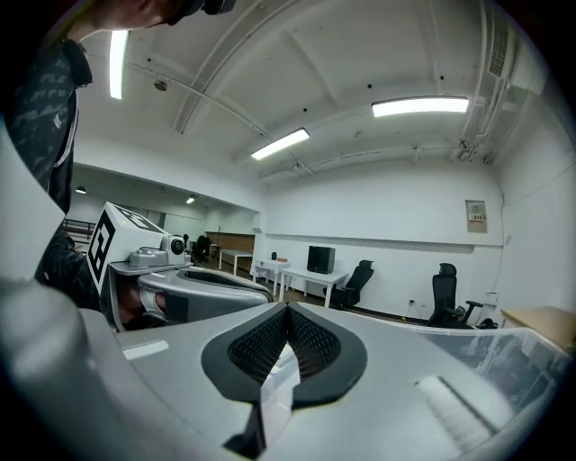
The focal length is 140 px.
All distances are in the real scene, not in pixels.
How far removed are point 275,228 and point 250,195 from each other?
1.172 m

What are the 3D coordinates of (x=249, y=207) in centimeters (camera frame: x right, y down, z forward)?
(-106.9, -75.0, 371.0)

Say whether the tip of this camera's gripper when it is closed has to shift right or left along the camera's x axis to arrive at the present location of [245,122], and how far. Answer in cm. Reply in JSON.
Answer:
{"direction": "left", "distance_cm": 79.8}

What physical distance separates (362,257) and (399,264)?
0.697 metres

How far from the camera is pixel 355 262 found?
2514 millimetres

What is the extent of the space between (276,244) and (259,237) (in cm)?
67.3

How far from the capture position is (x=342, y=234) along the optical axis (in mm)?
2673

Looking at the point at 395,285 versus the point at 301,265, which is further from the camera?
the point at 301,265

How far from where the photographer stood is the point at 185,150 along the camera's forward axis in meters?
2.238

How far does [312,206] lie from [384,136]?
207.4 centimetres

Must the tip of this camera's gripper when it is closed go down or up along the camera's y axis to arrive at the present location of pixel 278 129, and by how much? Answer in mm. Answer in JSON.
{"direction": "up", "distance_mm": 2065}

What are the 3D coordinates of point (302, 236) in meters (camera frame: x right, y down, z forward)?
(0.374, 0.055, 3.352)

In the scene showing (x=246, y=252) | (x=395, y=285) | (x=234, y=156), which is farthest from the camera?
(x=246, y=252)

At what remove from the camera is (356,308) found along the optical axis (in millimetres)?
2363

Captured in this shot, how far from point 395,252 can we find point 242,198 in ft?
12.162

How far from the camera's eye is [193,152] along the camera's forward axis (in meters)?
2.381

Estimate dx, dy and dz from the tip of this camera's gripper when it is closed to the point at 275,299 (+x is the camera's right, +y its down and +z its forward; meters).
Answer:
(-0.246, 1.337, 2.627)

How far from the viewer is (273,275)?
3.702 meters

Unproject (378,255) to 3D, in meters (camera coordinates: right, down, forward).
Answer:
(1.697, 0.394, 2.260)

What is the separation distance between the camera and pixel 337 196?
9.158 ft

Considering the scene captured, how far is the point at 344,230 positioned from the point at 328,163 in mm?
1513

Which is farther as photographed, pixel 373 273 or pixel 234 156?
pixel 234 156

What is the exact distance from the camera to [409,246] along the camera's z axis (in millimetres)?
1913

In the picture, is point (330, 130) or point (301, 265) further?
point (301, 265)

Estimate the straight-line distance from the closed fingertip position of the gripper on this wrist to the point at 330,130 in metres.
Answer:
2.801

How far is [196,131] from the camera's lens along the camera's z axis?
86.71 inches

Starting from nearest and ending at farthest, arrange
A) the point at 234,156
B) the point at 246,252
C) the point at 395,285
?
the point at 395,285
the point at 234,156
the point at 246,252
